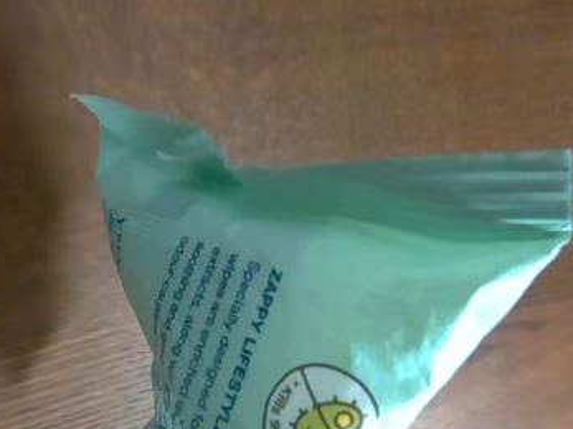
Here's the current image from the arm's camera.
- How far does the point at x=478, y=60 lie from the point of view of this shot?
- 224 millimeters.
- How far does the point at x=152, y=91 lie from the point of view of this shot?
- 156 millimeters.
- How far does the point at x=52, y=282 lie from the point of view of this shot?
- 148 millimeters.
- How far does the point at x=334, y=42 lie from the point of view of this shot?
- 186 millimeters.
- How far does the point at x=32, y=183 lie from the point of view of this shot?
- 142 millimeters.
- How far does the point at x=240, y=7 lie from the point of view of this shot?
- 166 millimeters.
